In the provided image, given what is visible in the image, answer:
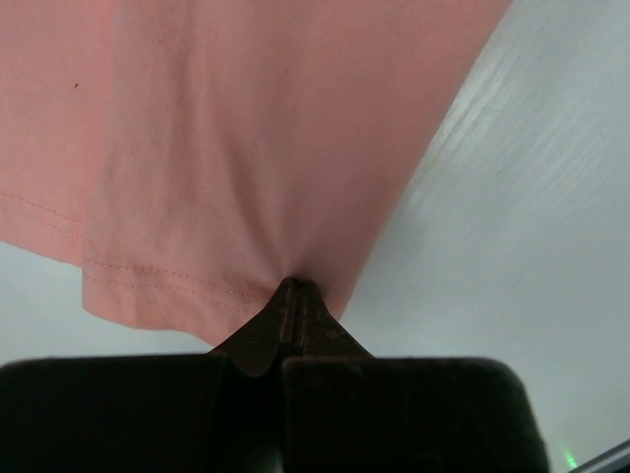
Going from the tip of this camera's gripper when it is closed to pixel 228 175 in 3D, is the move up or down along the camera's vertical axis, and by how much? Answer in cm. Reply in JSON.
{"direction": "up", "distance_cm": 3.8}

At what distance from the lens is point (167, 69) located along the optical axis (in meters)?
0.11

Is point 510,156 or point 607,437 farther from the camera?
point 607,437

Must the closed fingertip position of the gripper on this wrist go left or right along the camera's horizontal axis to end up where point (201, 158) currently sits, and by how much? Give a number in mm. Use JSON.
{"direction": "left", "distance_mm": 32}

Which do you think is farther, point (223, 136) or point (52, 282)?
point (52, 282)

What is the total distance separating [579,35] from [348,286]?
0.330 feet

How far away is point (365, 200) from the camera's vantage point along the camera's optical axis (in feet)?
0.41

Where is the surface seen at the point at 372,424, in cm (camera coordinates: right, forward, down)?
(0.4, 3.0, 1.4)

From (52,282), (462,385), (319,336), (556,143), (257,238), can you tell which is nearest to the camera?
(462,385)

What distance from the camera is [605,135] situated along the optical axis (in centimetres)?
10.8

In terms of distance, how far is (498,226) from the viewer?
5.01 inches

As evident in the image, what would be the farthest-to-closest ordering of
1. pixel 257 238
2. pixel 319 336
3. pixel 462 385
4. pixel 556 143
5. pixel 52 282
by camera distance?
1. pixel 52 282
2. pixel 257 238
3. pixel 556 143
4. pixel 319 336
5. pixel 462 385

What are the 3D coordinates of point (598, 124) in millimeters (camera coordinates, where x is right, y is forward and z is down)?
(79, 106, -33)

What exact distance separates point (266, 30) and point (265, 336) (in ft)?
0.26

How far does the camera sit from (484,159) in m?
0.12

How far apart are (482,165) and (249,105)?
0.236 ft

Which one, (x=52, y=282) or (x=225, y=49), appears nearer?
(x=225, y=49)

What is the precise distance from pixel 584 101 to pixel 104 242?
0.539 feet

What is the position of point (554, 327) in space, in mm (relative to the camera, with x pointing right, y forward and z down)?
(93, 149, 33)

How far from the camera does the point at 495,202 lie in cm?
12.2

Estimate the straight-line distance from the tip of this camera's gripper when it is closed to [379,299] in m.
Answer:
0.03

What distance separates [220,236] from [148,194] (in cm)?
2.8

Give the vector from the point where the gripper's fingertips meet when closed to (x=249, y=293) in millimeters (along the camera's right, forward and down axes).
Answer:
(-21, 3, 4)

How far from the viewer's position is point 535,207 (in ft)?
0.40

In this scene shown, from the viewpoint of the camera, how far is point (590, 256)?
130 mm

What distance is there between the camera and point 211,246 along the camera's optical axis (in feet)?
0.47

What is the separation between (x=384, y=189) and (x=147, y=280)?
0.334 feet
